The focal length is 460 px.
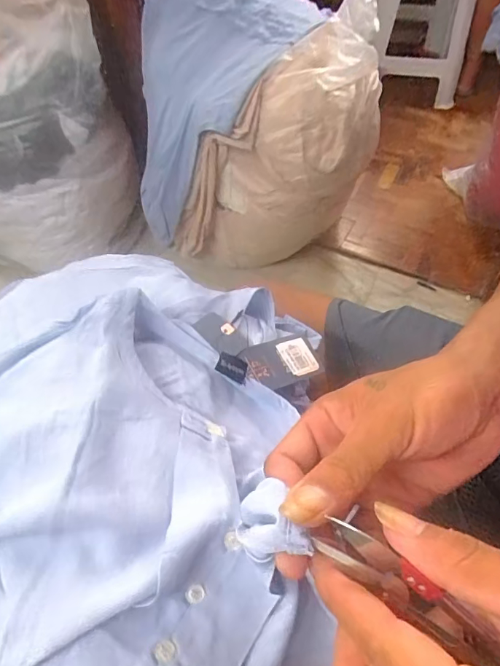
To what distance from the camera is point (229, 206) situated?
1.127 meters

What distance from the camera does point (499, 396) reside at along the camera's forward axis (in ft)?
0.763

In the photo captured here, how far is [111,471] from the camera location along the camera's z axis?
26.2 centimetres

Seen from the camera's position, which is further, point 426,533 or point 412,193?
point 412,193

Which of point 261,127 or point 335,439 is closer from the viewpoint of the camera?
point 335,439

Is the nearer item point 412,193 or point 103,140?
point 103,140

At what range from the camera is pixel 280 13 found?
3.282 ft

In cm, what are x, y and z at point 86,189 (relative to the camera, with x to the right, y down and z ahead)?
(-38.7, -33.9, 113.4)

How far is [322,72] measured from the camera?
0.916 meters

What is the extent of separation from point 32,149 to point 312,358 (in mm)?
877

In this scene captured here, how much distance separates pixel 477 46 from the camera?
163.2 centimetres

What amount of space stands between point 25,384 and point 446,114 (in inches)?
71.01

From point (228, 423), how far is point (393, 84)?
5.494ft

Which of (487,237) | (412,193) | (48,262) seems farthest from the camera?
(412,193)

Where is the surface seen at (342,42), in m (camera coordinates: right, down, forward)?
(0.187, -0.583, 0.941)

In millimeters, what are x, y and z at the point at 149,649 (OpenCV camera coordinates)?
(-52, 165, 235)

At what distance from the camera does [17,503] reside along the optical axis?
249 millimetres

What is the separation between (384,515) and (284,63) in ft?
3.136

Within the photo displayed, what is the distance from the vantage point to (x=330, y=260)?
1.334 m

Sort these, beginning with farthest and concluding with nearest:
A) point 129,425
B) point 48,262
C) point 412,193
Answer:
point 412,193 → point 48,262 → point 129,425

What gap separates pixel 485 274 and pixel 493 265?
0.127ft

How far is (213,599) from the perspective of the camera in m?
0.249

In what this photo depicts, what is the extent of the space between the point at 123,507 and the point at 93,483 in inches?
0.83
